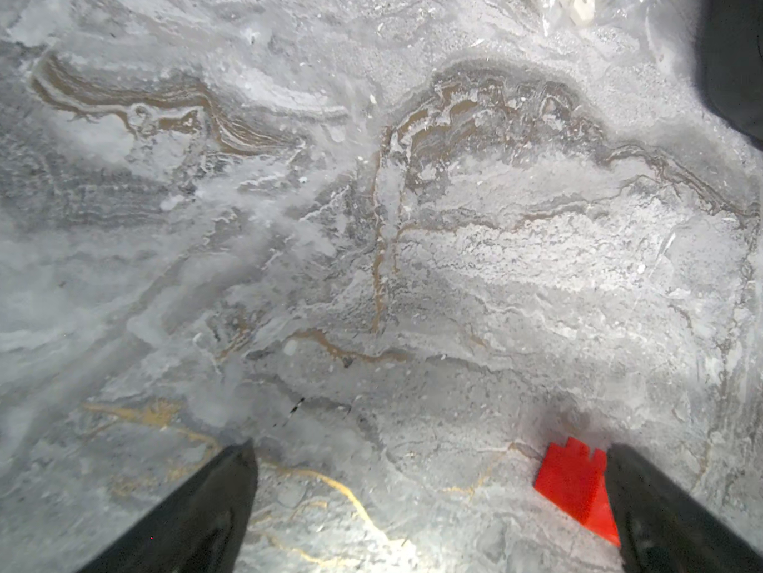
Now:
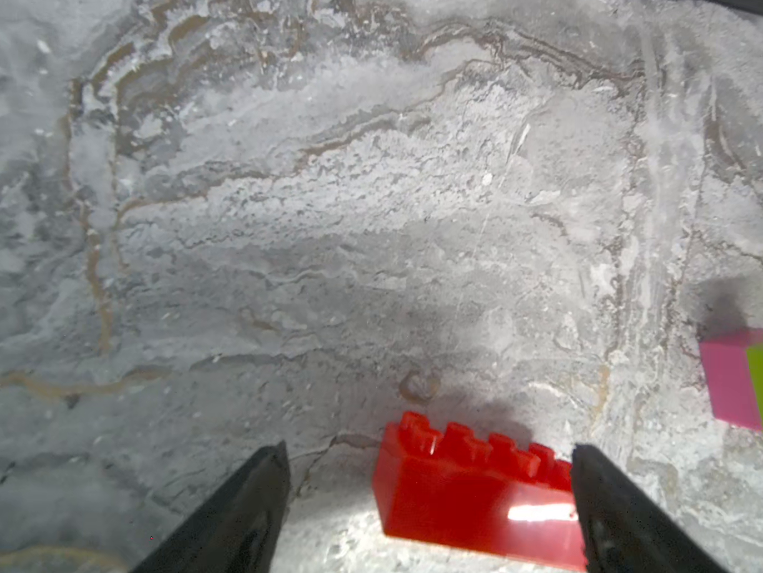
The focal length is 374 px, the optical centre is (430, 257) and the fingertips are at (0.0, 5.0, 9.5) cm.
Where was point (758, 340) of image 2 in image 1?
out of view
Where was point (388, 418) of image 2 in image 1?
[550, 438]
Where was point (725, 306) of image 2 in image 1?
out of view
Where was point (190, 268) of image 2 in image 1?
[437, 284]
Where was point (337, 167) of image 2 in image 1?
[542, 233]
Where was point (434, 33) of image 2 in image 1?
[619, 149]
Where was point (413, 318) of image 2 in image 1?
[577, 364]
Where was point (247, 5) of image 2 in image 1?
[502, 100]
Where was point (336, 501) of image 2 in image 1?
[506, 495]
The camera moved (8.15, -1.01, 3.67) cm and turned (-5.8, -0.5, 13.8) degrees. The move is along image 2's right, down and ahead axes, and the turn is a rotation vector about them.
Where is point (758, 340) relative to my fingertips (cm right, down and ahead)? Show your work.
Match in image 1: out of view, so can't triangulate
Estimated depth ≈ 15.0 cm
Right of the camera ≈ 13.2 cm
Down from the camera ≈ 3.1 cm
Offset = (right, down, depth) - fingertips = (13.2, 3.1, 15.0) - (0.0, 5.0, 9.5) = (13.2, -1.9, 5.5) cm
If I closed now, would that point be between the fingertips? no
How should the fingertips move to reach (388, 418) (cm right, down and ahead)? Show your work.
Match in image 1: (550, 438)
Lens distortion: small
Corrected for the turn = (550, 438) rotated by (5.8, 0.5, -13.8) degrees = (583, 362)
Shift in x = 583 - 388 = 195 px
Pixels from centre = 583 - 430 = 153 px
Depth = (focal length × move right - pixels from centre × move ahead) / shift = (374 × 8.15 - 153 × 3.67) / 195 = (3048.1 - 561.51) / 195 = 2486.59 / 195 = 12.8 cm
Right of the camera ≈ -1.4 cm
Down from the camera ≈ 5.1 cm
Offset = (right, down, depth) - fingertips = (-1.4, 5.1, 12.8) - (0.0, 5.0, 9.5) = (-1.4, 0.1, 3.3) cm
If I closed now, would that point be between the fingertips? no
